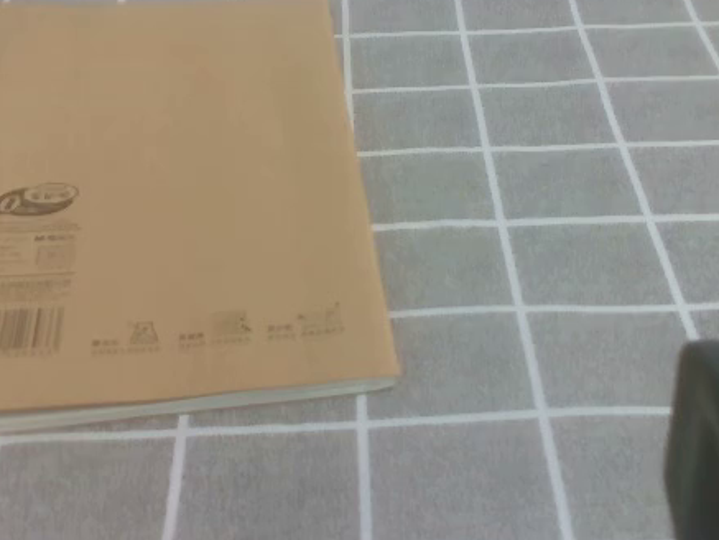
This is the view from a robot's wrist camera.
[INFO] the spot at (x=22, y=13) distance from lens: 0.429 meters
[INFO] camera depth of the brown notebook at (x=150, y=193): 0.345 meters
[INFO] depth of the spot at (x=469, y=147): 0.372 meters
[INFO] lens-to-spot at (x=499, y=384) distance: 0.289 meters
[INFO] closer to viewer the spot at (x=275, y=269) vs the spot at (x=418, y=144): the spot at (x=275, y=269)
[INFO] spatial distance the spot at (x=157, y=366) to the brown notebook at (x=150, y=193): 0.078 meters
